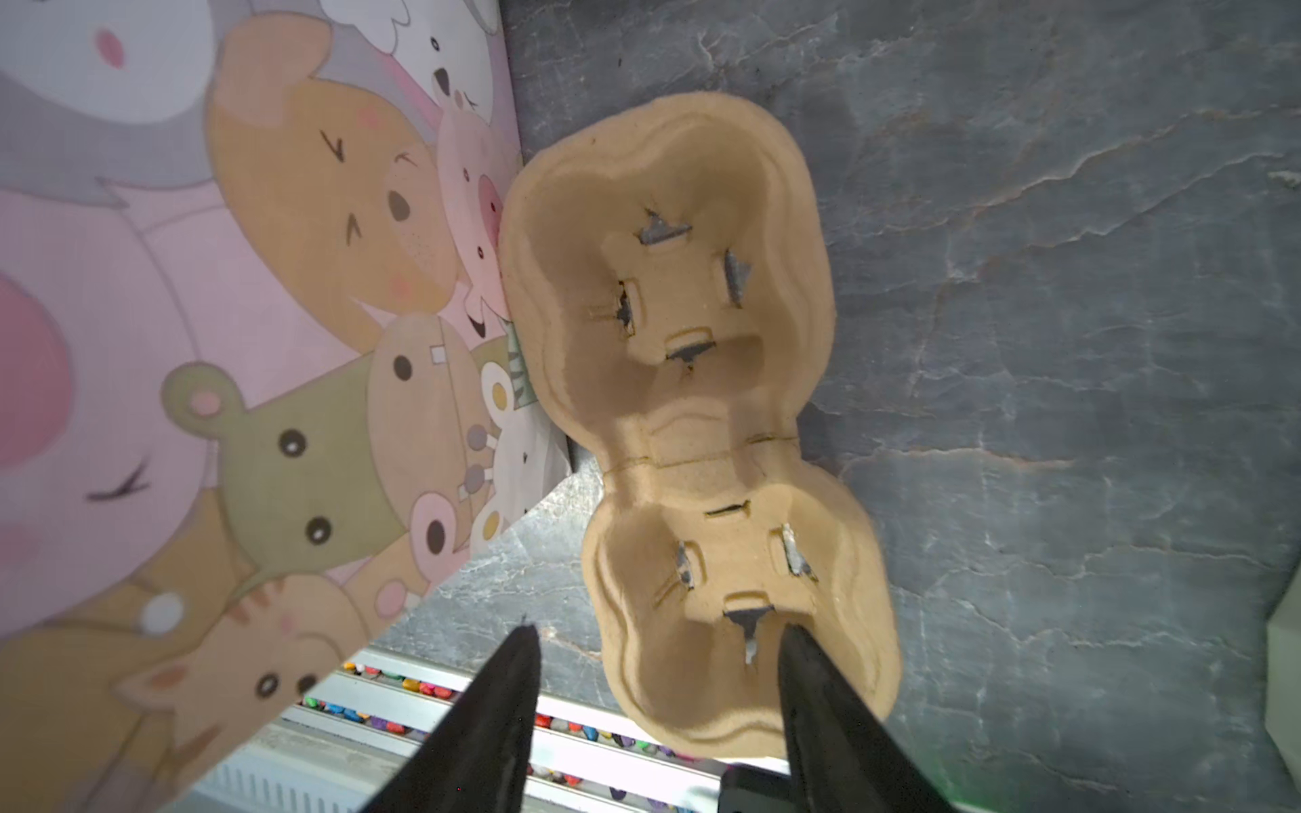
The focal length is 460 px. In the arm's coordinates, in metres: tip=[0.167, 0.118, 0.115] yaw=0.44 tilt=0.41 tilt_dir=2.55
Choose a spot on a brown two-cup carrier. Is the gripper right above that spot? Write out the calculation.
Brown two-cup carrier: at (704, 422)
Where the gripper would land: (709, 491)
Error right in the picture ≈ 0.001 m
Error up in the picture ≈ 0.036 m
Picture right, in the arm's axes = (cos(yaw), sin(yaw)) = (cos(0.44), sin(0.44)) = (0.905, 0.426)
Picture up, in the arm's axes = (-sin(yaw), cos(yaw)) = (-0.426, 0.905)
Move = error right * picture right + error up * picture up = 0.001 * (0.905, 0.426) + 0.036 * (-0.426, 0.905) = (-0.014, 0.033) m
New position = tip + move = (0.167, 0.118) + (-0.014, 0.033) = (0.153, 0.151) m
Length of the move = sqrt((-0.014)^2 + 0.033^2) = 0.036 m
Lined up (within 0.02 m)? 0.036 >= 0.02, so no
